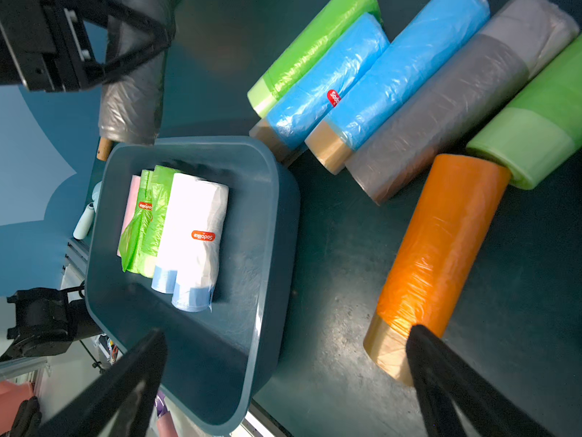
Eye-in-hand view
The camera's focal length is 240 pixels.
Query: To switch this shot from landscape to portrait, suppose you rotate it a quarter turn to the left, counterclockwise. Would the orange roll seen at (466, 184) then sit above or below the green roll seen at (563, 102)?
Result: below
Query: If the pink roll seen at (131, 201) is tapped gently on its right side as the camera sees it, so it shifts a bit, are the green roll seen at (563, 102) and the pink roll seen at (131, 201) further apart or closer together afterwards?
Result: further apart
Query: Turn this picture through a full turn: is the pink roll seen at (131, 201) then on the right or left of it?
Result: left
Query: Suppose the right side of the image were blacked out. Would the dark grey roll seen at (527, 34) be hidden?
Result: yes
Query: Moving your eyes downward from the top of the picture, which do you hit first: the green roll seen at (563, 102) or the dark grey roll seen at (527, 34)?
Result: the dark grey roll
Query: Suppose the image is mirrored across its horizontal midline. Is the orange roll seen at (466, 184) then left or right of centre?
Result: right
